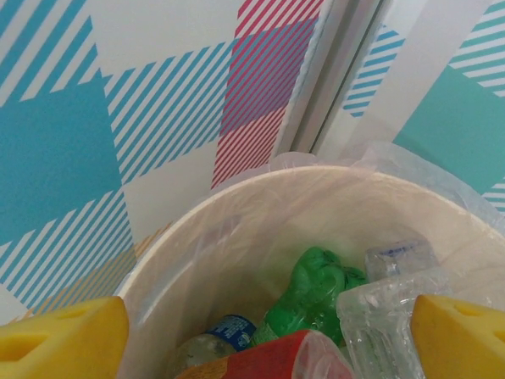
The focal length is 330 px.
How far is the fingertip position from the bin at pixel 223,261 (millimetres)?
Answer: 156 mm
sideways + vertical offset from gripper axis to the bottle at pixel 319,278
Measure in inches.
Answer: 1.5 in right / 3.8 in down
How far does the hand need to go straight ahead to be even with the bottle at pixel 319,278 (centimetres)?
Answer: 12.6 cm
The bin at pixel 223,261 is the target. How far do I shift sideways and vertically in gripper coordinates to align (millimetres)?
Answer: 32 mm left / 83 mm down
